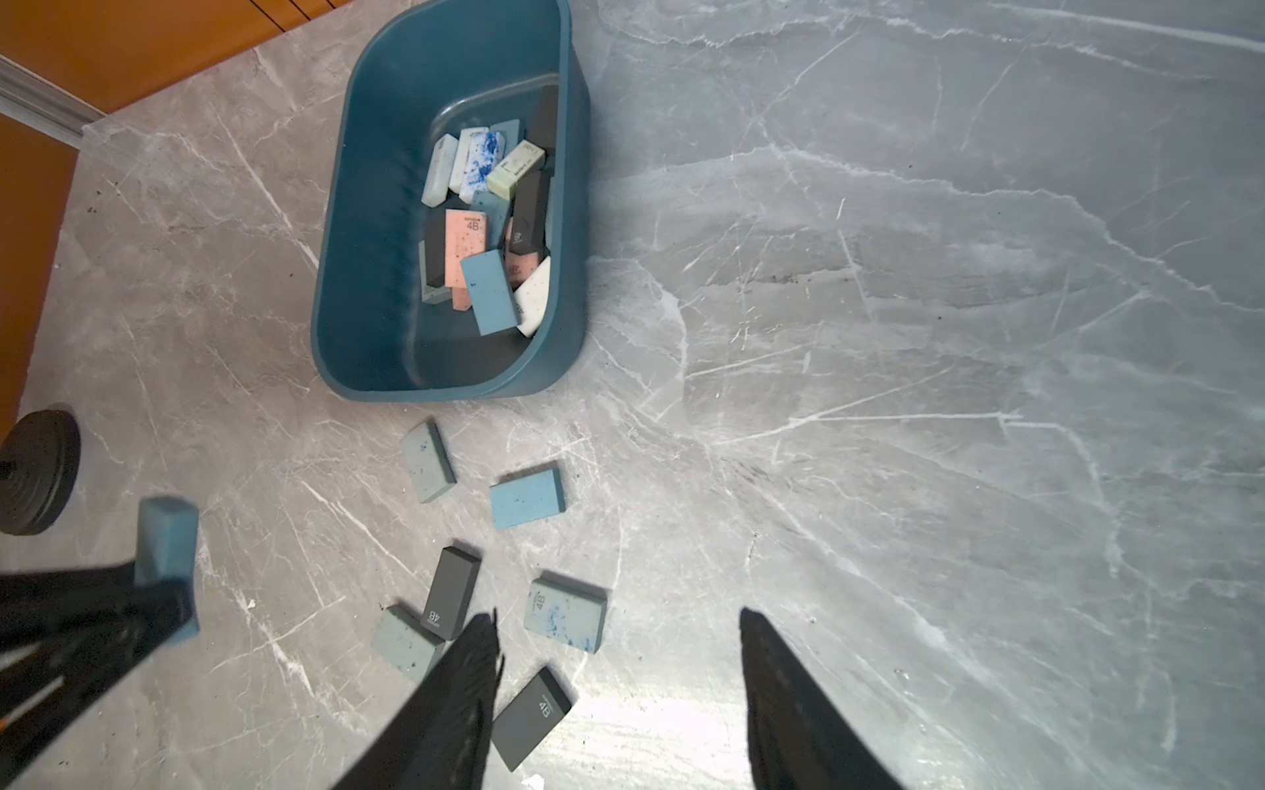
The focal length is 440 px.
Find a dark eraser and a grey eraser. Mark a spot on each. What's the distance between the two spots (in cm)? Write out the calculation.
Dark eraser: at (537, 709), depth ≈ 24.2 cm
Grey eraser: at (406, 646), depth ≈ 27.3 cm
Offset across the image ≈ 8.8 cm
Depth offset = 27.3 - 24.2 = 3.1 cm
Straight-line distance = √(offset across the image² + depth offset²) = √(8.8² + 3.1²) = 9.3 cm
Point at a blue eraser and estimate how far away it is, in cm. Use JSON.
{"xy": [529, 498], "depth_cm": 26.5}
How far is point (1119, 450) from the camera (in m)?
0.192
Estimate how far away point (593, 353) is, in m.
0.279
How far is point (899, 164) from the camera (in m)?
0.241
